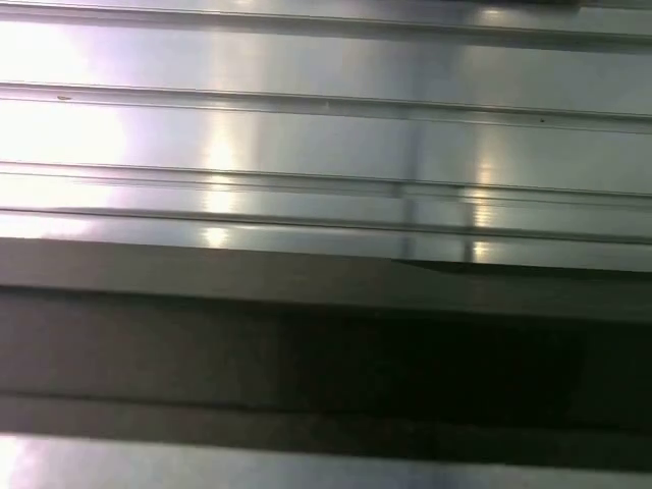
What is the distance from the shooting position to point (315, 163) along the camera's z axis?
0.212 meters

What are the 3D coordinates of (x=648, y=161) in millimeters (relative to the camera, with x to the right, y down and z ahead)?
(168, -46, 208)

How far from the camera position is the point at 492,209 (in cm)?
21.4

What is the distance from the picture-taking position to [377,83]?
0.205 m

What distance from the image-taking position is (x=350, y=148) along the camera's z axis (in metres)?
0.211

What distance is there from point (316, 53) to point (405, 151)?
6.8 cm

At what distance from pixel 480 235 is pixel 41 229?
23.4 cm

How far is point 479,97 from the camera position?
0.205 m

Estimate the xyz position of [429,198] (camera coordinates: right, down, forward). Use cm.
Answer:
(5.5, -2.7, 21.3)

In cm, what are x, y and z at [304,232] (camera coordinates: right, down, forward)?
(-1.1, -0.9, 21.3)

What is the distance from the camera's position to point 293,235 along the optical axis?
213 millimetres

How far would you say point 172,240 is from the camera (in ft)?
0.696

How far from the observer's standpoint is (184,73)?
0.202 m

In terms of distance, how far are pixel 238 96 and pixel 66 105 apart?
0.088m

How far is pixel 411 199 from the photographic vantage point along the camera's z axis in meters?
0.213

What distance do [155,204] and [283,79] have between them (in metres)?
0.093

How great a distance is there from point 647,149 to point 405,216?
0.425 ft
